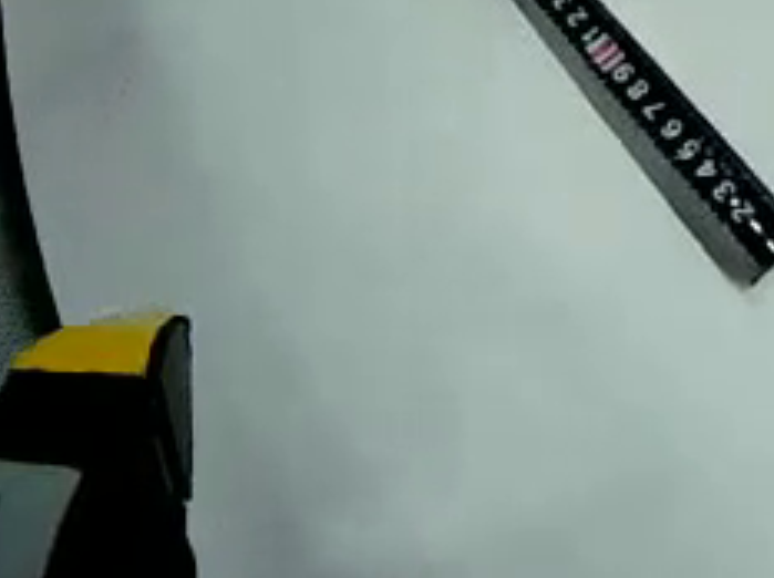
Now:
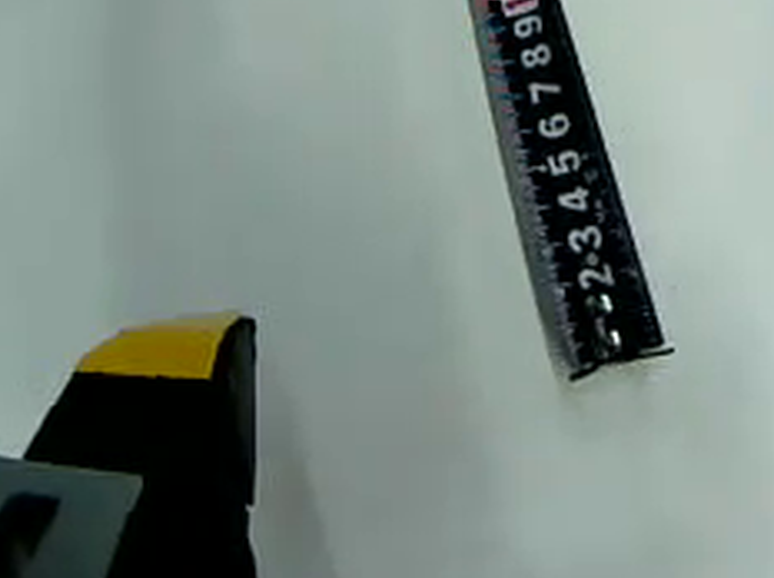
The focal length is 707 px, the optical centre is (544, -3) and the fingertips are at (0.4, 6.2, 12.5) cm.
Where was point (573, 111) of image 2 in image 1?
[679, 114]
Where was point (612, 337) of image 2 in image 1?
[769, 245]
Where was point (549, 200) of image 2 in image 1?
[691, 176]
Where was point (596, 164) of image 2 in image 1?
[710, 141]
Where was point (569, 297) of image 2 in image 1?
[733, 231]
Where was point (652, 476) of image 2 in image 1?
out of view
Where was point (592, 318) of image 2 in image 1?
[753, 238]
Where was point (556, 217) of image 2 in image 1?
[700, 185]
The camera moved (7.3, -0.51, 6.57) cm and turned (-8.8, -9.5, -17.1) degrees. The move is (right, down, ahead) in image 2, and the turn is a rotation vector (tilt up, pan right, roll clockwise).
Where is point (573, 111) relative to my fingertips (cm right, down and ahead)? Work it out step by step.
Same point in image 1: (679, 114)
Lens distortion: small
Without the rotation = (679, 114) rotated by (8.8, 9.5, 17.1) degrees = (774, 61)
Parallax in x = 774 - 573 = 201 px
Pixels from centre = 774 - 544 = 230 px
Depth = (focal length * move right - pixels from centre * move ahead) / parallax = (707 * 7.3 - 230 * 6.57) / 201 = (5161.1 - 1511.1) / 201 = 3650 / 201 = 18.2 cm
Right of the camera = (x - centre x) * depth / focal length = (573 - 544) * 18.2 / 707 = 0.7 cm
Down from the camera = (y - centre y) * depth / focal length = (111 - (-3)) * 18.2 / 707 = 2.9 cm
From the fingertips = (right, down, depth) - fingertips = (0.7, 2.9, 18.2) - (0.4, 6.2, 12.5) = (0.3, -3.3, 5.7) cm
Between the fingers? no
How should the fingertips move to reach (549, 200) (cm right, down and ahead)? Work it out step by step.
Same point in image 1: (691, 176)
Lens distortion: small
Without the rotation = (691, 176) rotated by (8.8, 9.5, 17.1) degrees = (765, 123)
Parallax in x = 765 - 549 = 216 px
Pixels from centre = 765 - 544 = 221 px
Depth = (focal length * move right - pixels from centre * move ahead) / parallax = (707 * 7.3 - 221 * 6.57) / 216 = (5161.1 - 1451.97) / 216 = 3709.13 / 216 = 17.2 cm
Right of the camera ~ 0.1 cm
Down from the camera ~ 5.1 cm
From the fingertips = (right, down, depth) - fingertips = (0.1, 5.1, 17.2) - (0.4, 6.2, 12.5) = (-0.3, -1.1, 4.7) cm
Between the fingers? no
